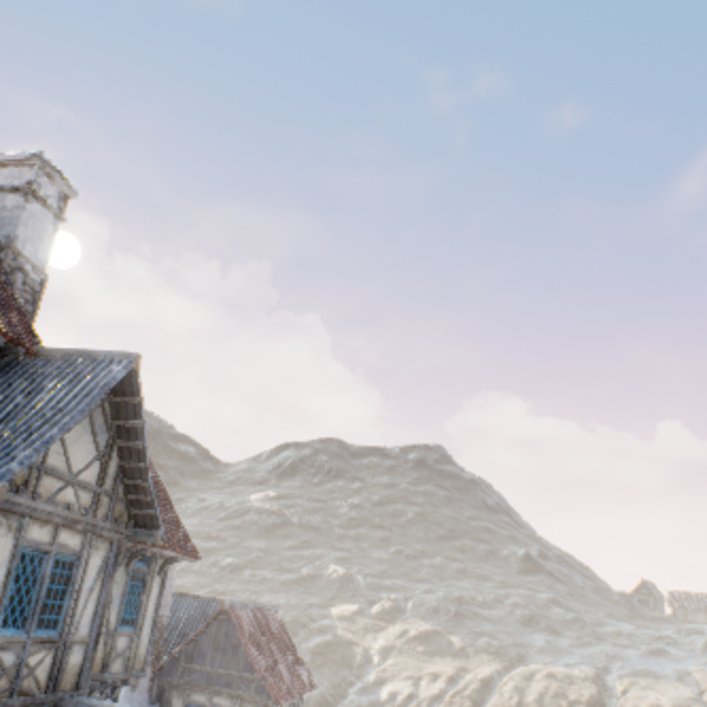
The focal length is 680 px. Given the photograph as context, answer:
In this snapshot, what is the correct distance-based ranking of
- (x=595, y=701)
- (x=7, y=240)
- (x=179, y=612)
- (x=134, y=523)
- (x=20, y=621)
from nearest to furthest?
(x=20, y=621) → (x=134, y=523) → (x=7, y=240) → (x=179, y=612) → (x=595, y=701)

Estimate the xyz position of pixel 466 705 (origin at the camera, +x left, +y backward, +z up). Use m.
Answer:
(-9.23, -54.15, -29.20)

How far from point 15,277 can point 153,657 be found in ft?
49.9

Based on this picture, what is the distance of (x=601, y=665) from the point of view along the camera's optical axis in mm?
65911

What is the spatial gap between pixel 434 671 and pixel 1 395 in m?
58.1

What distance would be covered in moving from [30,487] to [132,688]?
15.6m

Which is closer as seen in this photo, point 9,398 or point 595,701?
point 9,398

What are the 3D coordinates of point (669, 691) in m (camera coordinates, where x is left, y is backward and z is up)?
(-27.28, -57.34, -29.37)

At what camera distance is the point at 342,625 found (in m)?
69.7

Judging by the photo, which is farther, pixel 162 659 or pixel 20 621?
pixel 162 659

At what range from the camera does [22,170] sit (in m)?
15.2

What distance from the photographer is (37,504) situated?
34.9ft

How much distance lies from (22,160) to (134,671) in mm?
12096

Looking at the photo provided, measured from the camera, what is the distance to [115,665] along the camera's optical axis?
15.0 meters

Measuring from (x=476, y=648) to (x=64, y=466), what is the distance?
64925mm

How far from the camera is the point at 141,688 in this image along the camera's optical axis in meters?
22.7

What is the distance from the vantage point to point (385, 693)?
55.4m

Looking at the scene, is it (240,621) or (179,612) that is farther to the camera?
(179,612)

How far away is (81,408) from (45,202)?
21.7 feet

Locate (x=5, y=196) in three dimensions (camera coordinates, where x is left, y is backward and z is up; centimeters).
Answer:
(764, -1499, 337)

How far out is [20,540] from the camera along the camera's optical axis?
1026 cm

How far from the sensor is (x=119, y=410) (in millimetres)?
12628

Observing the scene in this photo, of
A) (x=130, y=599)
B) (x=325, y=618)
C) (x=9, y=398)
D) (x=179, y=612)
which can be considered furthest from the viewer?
(x=325, y=618)
